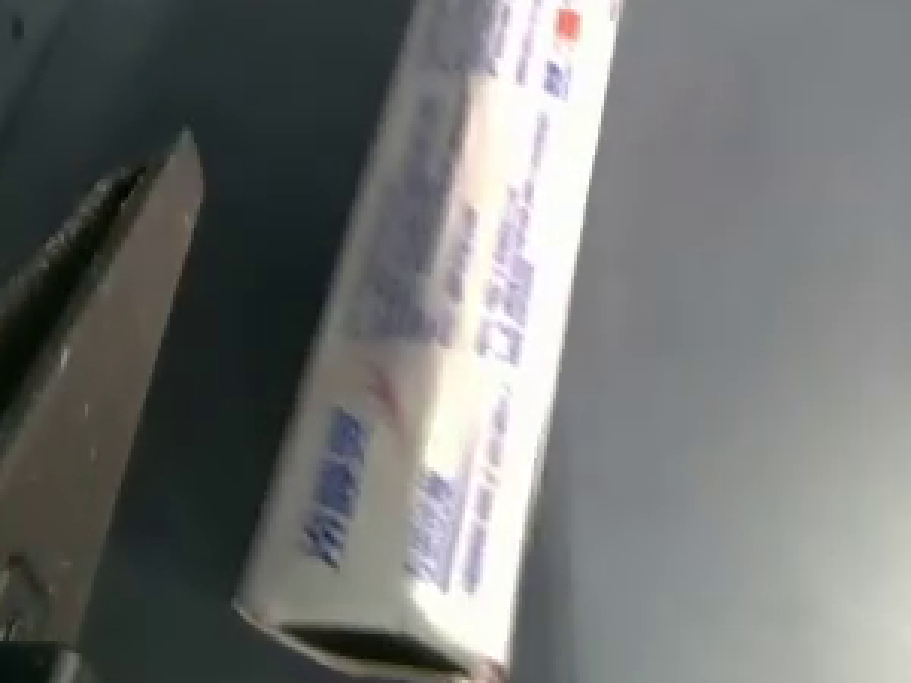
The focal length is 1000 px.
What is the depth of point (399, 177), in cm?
18.6
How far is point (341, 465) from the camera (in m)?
0.162
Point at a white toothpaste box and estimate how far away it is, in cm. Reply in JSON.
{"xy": [384, 563], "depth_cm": 15.4}
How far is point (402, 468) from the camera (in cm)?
16.0
